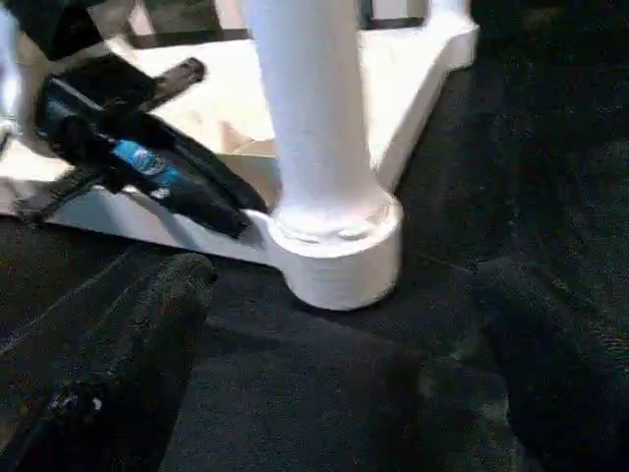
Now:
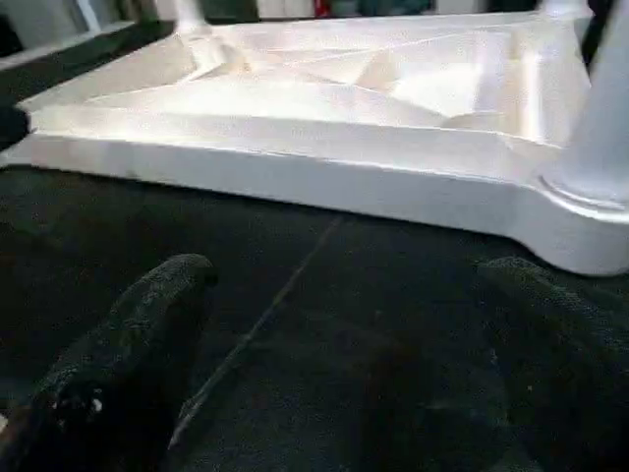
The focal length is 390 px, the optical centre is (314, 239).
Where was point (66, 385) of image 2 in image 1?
on the gripper
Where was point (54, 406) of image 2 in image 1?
on the gripper
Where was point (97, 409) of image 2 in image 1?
on the gripper
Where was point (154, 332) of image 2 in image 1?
on the gripper
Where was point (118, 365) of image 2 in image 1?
on the gripper
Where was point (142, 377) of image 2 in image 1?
on the gripper
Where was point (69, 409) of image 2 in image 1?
on the gripper
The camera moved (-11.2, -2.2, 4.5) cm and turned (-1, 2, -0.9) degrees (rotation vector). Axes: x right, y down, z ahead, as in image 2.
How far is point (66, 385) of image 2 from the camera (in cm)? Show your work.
In image 1: it moves with the camera, so can't triangulate
Depth ≈ 6.1 cm
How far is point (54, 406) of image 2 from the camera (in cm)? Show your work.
In image 1: it moves with the camera, so can't triangulate
Depth ≈ 5.9 cm
